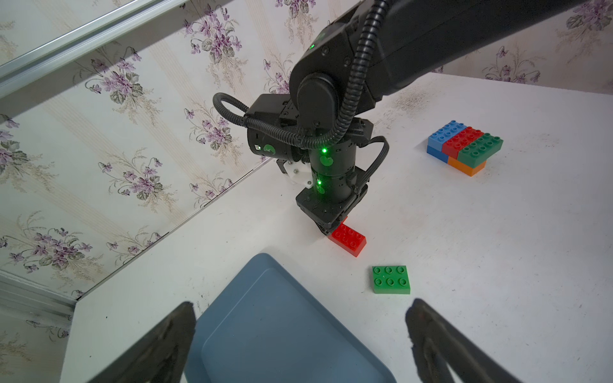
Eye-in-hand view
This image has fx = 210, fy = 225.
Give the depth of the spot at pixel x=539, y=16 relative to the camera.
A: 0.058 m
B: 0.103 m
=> B
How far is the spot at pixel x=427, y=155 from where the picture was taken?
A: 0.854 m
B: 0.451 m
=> B
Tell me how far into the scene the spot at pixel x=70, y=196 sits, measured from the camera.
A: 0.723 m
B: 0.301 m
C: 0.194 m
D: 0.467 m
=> D
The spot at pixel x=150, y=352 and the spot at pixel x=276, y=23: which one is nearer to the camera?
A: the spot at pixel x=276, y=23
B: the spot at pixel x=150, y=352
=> B
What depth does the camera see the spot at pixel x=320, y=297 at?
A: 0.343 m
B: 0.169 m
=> A
